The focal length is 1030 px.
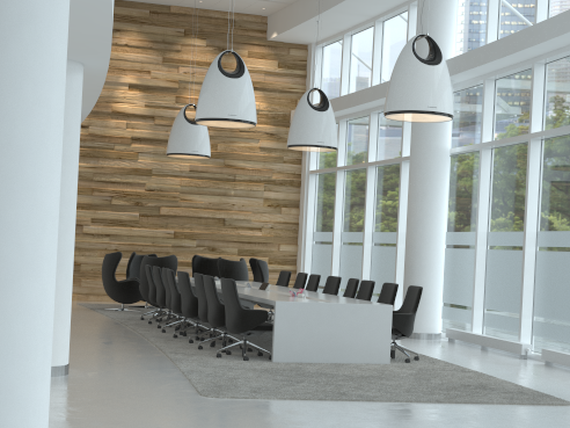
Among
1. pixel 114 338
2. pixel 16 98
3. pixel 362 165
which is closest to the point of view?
pixel 16 98

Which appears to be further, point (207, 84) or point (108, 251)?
point (108, 251)

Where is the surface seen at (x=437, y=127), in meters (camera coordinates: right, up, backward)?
(2.50, 1.42, -16.87)

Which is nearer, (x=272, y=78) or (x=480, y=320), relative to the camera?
(x=480, y=320)

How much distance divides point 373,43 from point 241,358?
10294mm

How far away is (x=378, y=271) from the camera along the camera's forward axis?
2041 cm

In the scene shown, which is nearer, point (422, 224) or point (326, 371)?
point (326, 371)

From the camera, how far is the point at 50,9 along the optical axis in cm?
639

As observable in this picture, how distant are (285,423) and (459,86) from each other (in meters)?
10.4

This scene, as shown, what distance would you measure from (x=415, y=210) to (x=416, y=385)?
662 centimetres

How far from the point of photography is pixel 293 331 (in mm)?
12209

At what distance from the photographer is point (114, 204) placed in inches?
901

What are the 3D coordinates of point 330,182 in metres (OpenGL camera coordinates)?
(1.02, 0.69, -22.98)

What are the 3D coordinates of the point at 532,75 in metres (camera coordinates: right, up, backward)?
(3.56, 1.98, -14.82)

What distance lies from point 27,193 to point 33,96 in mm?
587

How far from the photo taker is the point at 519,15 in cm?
1569

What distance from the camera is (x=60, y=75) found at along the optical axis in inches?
256

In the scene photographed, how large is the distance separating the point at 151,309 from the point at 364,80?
6.49 metres

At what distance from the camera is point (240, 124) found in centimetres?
1462

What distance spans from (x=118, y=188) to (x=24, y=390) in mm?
16885

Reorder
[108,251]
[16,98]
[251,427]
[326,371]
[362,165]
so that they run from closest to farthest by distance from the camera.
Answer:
[16,98], [251,427], [326,371], [362,165], [108,251]

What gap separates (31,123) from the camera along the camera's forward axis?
6.30 meters

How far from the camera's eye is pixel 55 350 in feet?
32.9
